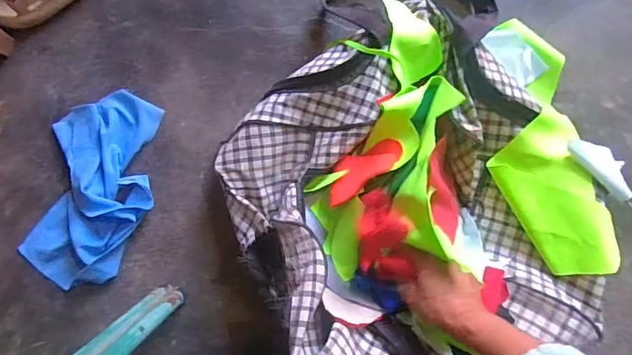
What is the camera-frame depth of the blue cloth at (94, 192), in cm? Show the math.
Edge pixels: (124, 89), (67, 291)
Real size across the line of sight ≈ 30.0 cm
Apparent size = sqrt((124 - 67)^2 + (291 - 89)^2) = 210 px
Focal length ≈ 470 px
Distance from the camera = focal length * real size / apparent size = 470 * 30.0 / 210 = 67.1 cm
